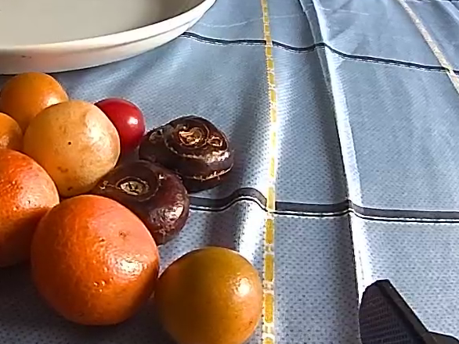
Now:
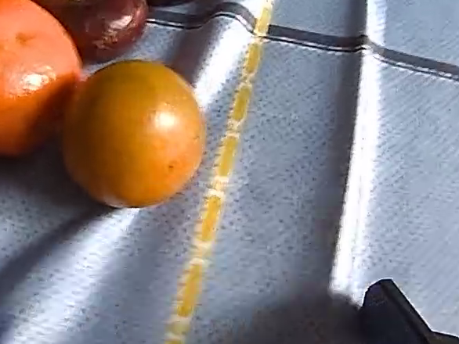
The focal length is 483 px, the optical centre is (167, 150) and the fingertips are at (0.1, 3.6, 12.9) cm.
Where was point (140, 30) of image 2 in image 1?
[186, 217]
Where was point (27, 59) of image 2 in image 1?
[129, 251]
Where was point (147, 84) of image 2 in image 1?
[232, 267]
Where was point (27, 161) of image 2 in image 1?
[121, 326]
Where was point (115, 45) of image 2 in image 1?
[172, 231]
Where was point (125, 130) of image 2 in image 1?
[221, 301]
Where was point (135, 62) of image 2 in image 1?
[207, 248]
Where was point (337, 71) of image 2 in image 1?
[333, 232]
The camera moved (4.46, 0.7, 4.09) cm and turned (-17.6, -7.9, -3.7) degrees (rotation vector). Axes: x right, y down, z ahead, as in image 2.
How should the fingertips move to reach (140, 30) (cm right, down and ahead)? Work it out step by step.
Match in image 1: (186, 217)
Lens distortion: small
With the camera's turn undone = (186, 217) rotated by (17.6, 7.9, 3.7) degrees = (255, 71)
Shift in x = 255 - 140 = 115 px
Pixels from centre = 255 - 167 = 88 px
Depth = (focal length · move right - pixels from centre · move ahead) / shift = (483 · 4.46 - 88 · 4.09) / 115 = (2154.18 - 359.92) / 115 = 1794.26 / 115 = 15.6 cm
Right of the camera = (x - centre x) · depth / focal length = (140 - 167) · 15.6 / 483 = -0.9 cm
Down from the camera = (y - centre y) · depth / focal length = (30 - 150) · 15.6 / 483 = -3.9 cm
From the fingertips = (right, down, depth) - fingertips = (-0.9, -3.9, 15.6) - (0.1, 3.6, 12.9) = (-1.0, -7.5, 2.7) cm
Would closing now pinch that exact spot? no
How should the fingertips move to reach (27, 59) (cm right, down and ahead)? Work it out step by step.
Match in image 1: (129, 251)
Lens distortion: small
With the camera's turn undone = (129, 251) rotated by (17.6, 7.9, 3.7) degrees = (195, 100)
Shift in x = 195 - 27 = 168 px
Pixels from centre = 195 - 167 = 28 px
Depth = (focal length · move right - pixels from centre · move ahead) / shift = (483 · 4.46 - 28 · 4.09) / 168 = (2154.18 - 114.52) / 168 = 2039.66 / 168 = 12.1 cm
Right of the camera ≈ -3.7 cm
Down from the camera ≈ -2.4 cm
From the fingertips = (right, down, depth) - fingertips = (-3.7, -2.4, 12.1) - (0.1, 3.6, 12.9) = (-3.8, -6.0, -0.8) cm
Would closing now pinch that exact spot? no
